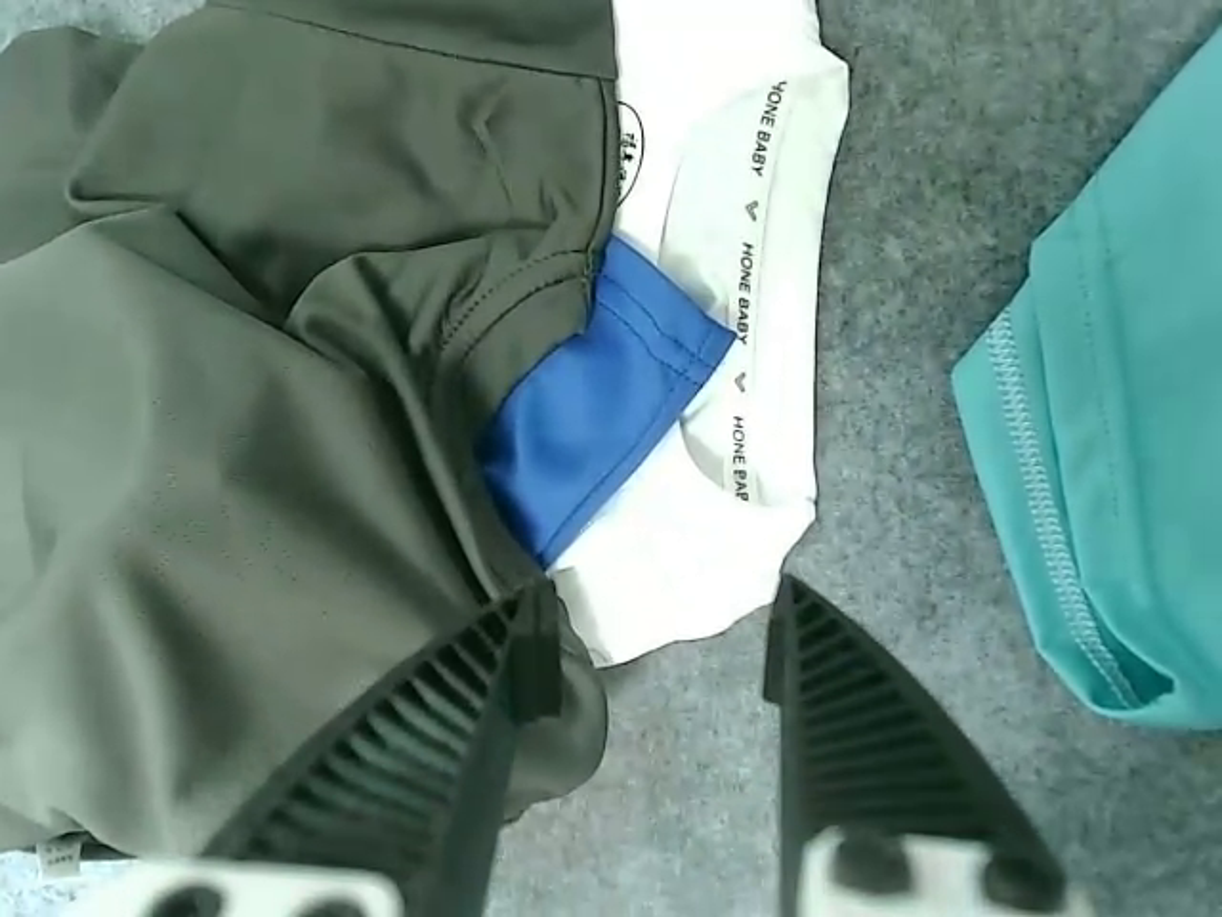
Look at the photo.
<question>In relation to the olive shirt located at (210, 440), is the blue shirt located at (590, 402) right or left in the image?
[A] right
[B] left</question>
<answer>[A]</answer>
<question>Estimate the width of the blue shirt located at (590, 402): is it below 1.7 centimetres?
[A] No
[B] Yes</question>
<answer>[A]</answer>
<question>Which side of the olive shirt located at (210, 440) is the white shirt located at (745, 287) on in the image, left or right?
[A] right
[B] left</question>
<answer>[A]</answer>
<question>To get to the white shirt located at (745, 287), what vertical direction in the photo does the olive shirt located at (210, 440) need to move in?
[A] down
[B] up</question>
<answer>[B]</answer>
